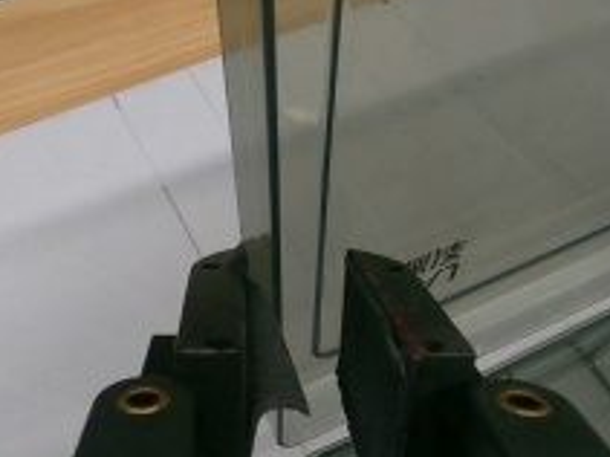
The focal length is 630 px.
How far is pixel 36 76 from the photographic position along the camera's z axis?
10.56 inches

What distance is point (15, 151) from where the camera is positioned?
221 mm

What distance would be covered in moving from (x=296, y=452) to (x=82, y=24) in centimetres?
21.9

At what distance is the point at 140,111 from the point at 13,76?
77 millimetres

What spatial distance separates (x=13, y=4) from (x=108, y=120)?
0.111 metres

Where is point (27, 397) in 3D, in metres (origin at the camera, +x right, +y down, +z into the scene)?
(-0.081, 0.049, 0.173)

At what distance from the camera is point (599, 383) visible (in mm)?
187

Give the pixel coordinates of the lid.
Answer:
(490, 88)

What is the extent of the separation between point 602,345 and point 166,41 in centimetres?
21.2

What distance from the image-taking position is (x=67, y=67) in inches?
10.71

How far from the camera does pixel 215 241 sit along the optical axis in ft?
0.679

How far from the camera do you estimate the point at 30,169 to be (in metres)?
0.217

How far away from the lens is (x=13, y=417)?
169mm

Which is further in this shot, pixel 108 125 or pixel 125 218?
pixel 108 125

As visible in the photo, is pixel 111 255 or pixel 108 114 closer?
pixel 111 255

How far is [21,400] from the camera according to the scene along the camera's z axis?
0.564 ft

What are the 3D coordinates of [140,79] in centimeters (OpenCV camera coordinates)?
(-7.2, -6.5, 27.1)
